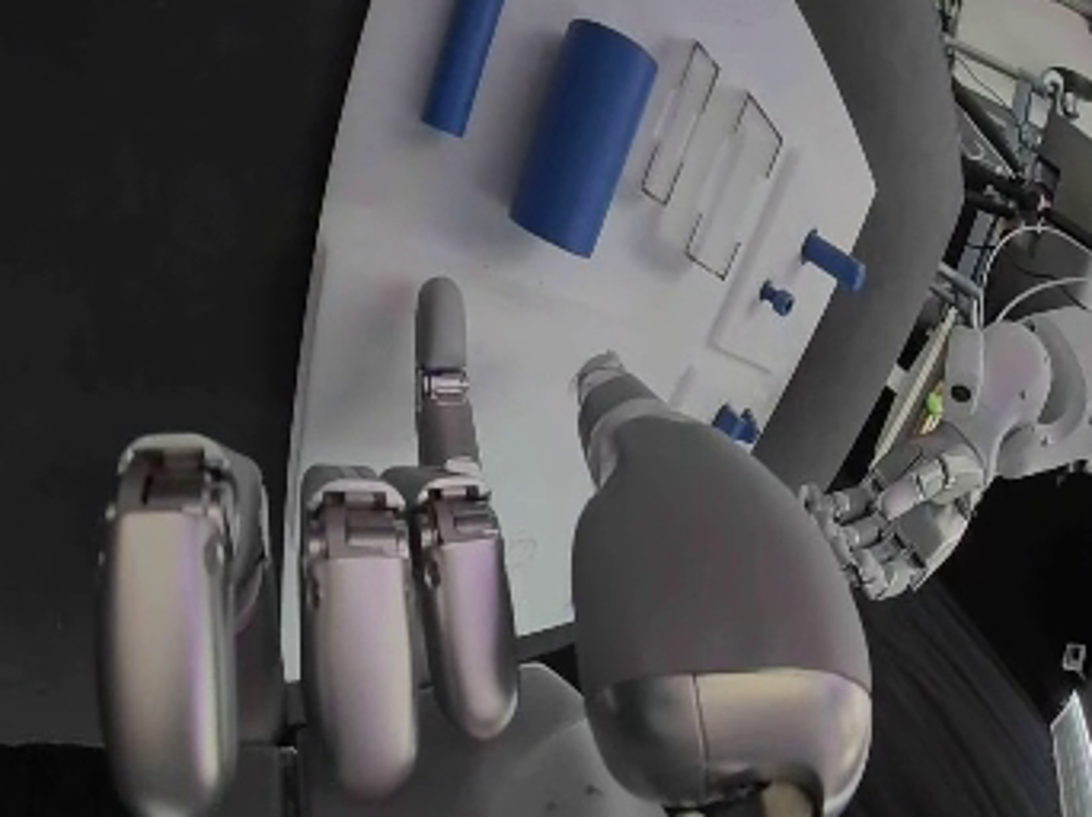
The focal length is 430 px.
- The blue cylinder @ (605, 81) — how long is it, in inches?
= 2.3
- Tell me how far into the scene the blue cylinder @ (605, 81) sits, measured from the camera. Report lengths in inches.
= 4.4
